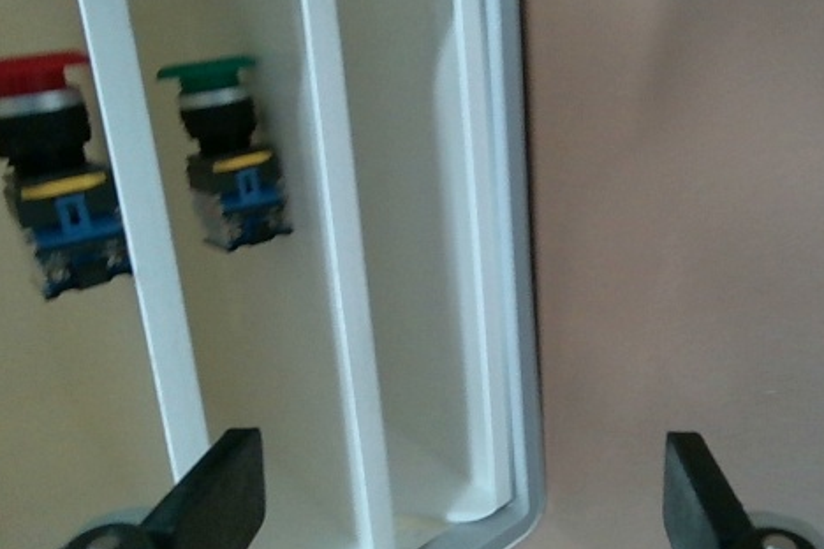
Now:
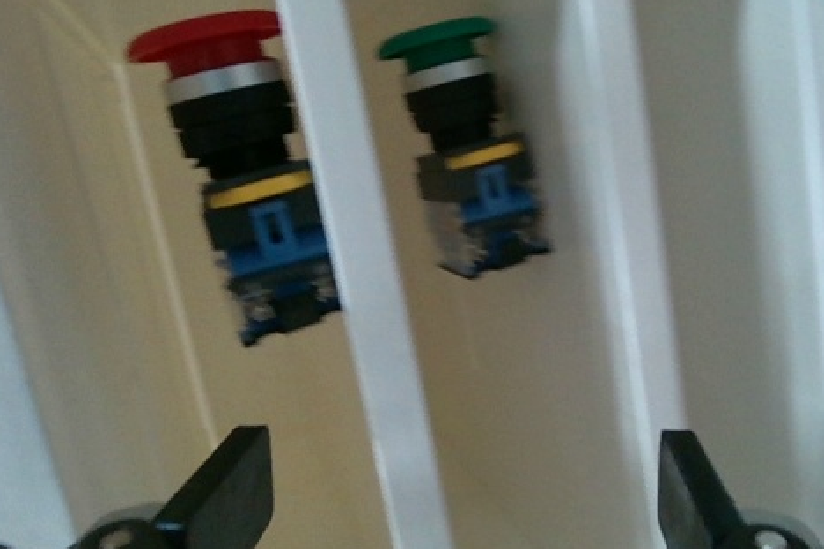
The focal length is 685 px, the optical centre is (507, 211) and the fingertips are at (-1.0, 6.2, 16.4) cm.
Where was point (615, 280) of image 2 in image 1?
[330, 257]
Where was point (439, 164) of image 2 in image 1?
[206, 166]
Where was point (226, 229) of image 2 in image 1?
[33, 213]
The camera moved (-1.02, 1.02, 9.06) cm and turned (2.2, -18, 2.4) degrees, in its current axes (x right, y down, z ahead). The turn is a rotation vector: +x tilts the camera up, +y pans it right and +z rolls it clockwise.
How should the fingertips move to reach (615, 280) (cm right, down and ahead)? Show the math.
Match in image 1: (330, 257)
Lens distortion: small
With the camera's turn undone = (330, 257) rotated by (-2.2, 18, -2.4) degrees = (551, 285)
Shift in x = 551 − 615 = -64 px
Pixels from centre = 551 − 507 = 44 px
Depth = (focal length × move right − pixels from centre × move ahead) ÷ shift = (685 × (-1.02) − 44 × 9.06) ÷ (-64) = (-698.7 − 398.64) ÷ (-64) = -1097.34 ÷ (-64) = 17.1 cm
Right of the camera = (x − centre x) × depth ÷ focal length = (615 − 507) × 17.1 ÷ 685 = 2.7 cm
Down from the camera = (y − centre y) × depth ÷ focal length = (280 − 211) × 17.1 ÷ 685 = 1.7 cm
Offset = (right, down, depth) − fingertips = (2.7, 1.7, 17.1) − (-1.0, 6.2, 16.4) = (3.7, -4.5, 0.7) cm
Would closing now pinch that exact spot? no
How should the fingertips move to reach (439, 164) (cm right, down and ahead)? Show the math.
Match in image 1: (206, 166)
Lens distortion: small
With the camera's turn undone = (206, 166) rotated by (-2.2, 18, -2.4) degrees = (438, 202)
Shift in y = 202 − 164 = 38 px
Pixels from centre = 202 − 211 = -9 px
Depth = (focal length × move down − pixels from centre × move ahead) ÷ shift = (685 × 1.02 − (-9) × 9.06) ÷ 38 = (698.7 − (-81.54)) ÷ 38 = 780.24 ÷ 38 = 20.5 cm
Right of the camera = (x − centre x) × depth ÷ focal length = (439 − 507) × 20.5 ÷ 685 = -2.0 cm
Down from the camera = (y − centre y) × depth ÷ focal length = (164 − 211) × 20.5 ÷ 685 = -1.4 cm
Offset = (right, down, depth) − fingertips = (-2.0, -1.4, 20.5) − (-1.0, 6.2, 16.4) = (-1.0, -7.6, 4.1) cm
Would closing now pinch that exact spot? no
